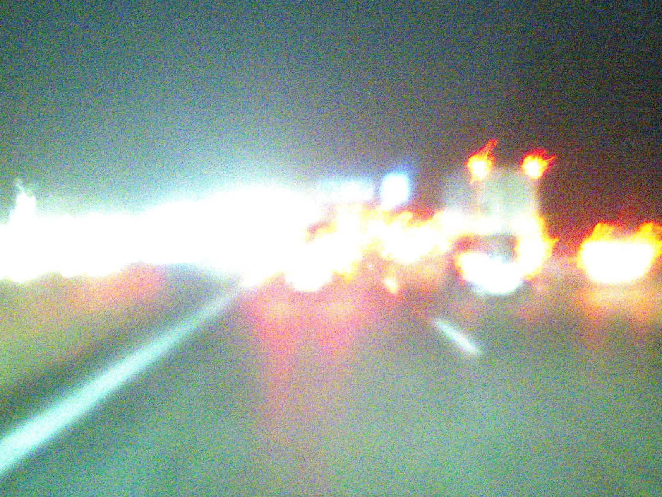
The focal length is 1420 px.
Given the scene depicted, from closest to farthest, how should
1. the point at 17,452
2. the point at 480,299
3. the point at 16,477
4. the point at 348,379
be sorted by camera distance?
the point at 16,477 → the point at 17,452 → the point at 348,379 → the point at 480,299

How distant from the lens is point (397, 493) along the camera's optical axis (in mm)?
8302

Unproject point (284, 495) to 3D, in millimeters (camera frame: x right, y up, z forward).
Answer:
(-273, -1416, 8214)

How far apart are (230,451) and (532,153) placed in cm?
4798

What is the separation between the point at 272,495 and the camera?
323 inches

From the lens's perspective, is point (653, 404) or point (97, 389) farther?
point (97, 389)

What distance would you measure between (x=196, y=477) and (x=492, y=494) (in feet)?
6.14

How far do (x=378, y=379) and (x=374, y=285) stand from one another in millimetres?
14441

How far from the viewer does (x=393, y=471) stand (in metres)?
9.03

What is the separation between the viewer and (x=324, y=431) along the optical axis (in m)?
10.5

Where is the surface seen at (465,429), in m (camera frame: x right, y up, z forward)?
(1.04, -1.38, 10.92)

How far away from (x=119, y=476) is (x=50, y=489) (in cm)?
66

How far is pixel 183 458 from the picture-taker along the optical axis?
9461mm

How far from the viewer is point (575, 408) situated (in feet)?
39.1

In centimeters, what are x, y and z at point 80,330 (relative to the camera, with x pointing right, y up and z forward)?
(-307, -100, 1742)

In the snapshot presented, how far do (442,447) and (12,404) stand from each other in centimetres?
416

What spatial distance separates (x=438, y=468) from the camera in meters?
9.01

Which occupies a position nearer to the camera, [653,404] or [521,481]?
[521,481]

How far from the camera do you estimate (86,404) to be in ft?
39.6

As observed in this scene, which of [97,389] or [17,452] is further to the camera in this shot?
[97,389]

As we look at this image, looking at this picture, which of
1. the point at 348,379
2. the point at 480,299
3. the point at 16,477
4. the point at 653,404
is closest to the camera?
the point at 16,477

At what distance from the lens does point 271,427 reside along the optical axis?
35.7ft

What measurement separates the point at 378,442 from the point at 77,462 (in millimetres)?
2258
